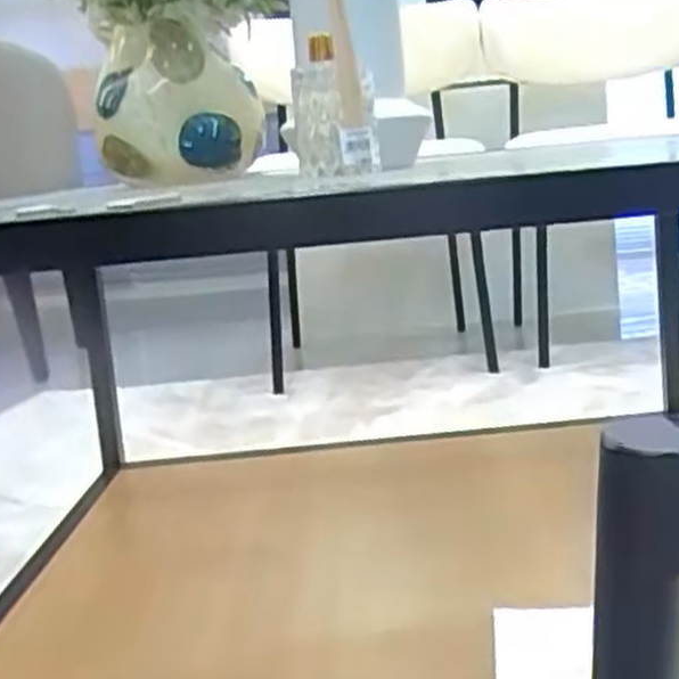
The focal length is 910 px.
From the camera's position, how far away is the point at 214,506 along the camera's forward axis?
3.673 ft

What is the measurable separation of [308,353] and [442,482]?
128.0 cm

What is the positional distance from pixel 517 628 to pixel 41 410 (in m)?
1.303

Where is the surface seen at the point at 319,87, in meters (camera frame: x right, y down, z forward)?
(-0.014, -0.182, 0.650)

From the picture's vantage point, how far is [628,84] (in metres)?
2.132

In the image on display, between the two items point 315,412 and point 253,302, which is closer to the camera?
point 315,412

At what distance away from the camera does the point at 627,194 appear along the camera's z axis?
0.449 meters

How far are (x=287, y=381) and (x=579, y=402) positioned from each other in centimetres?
62.6

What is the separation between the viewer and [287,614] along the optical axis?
84.3 cm

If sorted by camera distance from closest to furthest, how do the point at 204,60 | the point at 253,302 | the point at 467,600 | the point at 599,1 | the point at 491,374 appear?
the point at 467,600, the point at 204,60, the point at 491,374, the point at 599,1, the point at 253,302

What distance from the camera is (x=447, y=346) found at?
89.73 inches

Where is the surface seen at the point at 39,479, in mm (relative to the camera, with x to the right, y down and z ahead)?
(-462, 214, 1467)

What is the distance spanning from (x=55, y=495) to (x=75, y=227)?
1.047 meters

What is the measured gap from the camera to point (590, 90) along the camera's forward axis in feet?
6.976

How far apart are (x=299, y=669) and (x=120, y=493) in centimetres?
53.9

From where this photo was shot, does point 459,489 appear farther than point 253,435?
No

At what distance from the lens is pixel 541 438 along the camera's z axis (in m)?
1.222

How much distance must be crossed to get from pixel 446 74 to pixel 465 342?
66.1 centimetres

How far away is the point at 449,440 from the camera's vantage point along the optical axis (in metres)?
1.235

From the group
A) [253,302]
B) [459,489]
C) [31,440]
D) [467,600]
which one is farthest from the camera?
[253,302]

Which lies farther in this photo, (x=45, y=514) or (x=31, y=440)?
(x=31, y=440)

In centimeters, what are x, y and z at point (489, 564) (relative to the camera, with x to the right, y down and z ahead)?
(14.1, 21.0, 86.5)

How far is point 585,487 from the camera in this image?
3.445 feet
